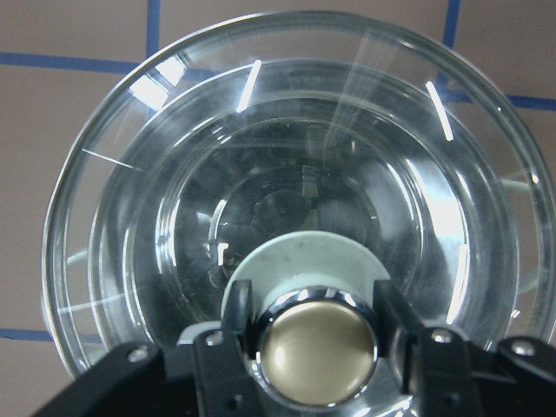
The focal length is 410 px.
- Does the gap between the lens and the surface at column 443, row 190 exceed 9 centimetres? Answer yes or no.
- Yes
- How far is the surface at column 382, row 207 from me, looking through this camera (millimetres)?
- 216 millimetres
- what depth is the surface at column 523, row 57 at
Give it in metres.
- 0.336 metres
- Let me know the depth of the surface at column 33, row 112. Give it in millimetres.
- 326 millimetres
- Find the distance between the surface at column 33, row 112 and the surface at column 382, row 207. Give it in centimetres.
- 28.7 centimetres
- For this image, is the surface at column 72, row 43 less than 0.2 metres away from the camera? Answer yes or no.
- No
